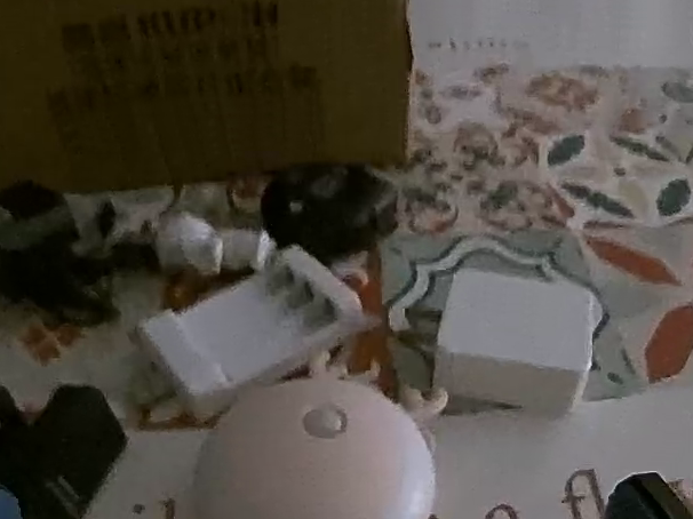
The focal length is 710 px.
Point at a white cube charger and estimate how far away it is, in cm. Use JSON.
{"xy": [512, 336], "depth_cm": 23.3}
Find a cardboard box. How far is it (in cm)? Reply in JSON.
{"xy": [182, 21], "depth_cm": 29.9}
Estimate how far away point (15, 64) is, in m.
0.307
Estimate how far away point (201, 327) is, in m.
0.268
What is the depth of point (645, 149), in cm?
36.6
